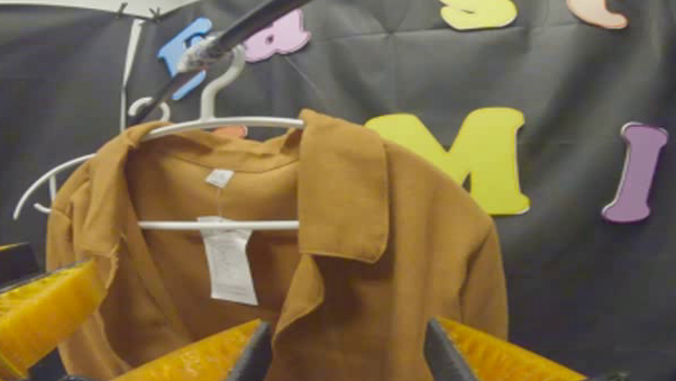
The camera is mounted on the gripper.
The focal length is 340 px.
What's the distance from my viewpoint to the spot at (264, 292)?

27.5 cm

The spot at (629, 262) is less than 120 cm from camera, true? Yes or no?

yes

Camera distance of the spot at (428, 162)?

22.6 cm

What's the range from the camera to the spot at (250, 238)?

26.9 cm

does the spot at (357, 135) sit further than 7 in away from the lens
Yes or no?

yes

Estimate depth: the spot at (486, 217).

20.9 cm

